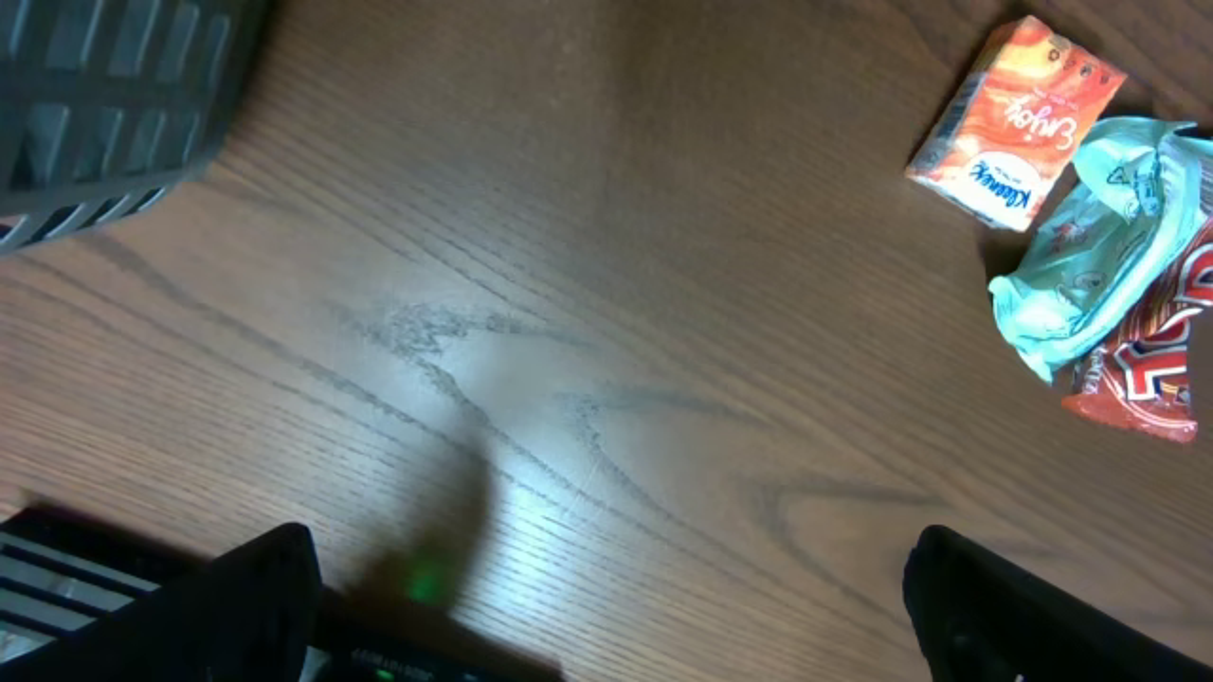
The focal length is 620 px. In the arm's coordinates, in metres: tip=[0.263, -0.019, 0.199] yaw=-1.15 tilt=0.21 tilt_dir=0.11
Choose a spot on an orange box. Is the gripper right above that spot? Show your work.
Orange box: pixel (1016, 116)
Spot straight below the gripper: (581, 297)
Gap right in the picture ~ 0.181 m
Gap up in the picture ~ 0.083 m
Picture right, in the arm's axes = (cos(yaw), sin(yaw)) = (cos(-1.15), sin(-1.15)) = (0.408, -0.913)
Picture up, in the arm's axes = (-sin(yaw), cos(yaw)) = (0.913, 0.408)
Move = gap right * picture right + gap up * picture up = 0.181 * (0.408, -0.913) + 0.083 * (0.913, 0.408) = (0.150, -0.131) m
New position = tip + move = (0.263, -0.019) + (0.150, -0.131) = (0.413, -0.150) m
Distance to move = sqrt(0.150**2 + (-0.131)**2) = 0.199 m
Lined up (within 0.02 m)? 0.199 >= 0.02, so no
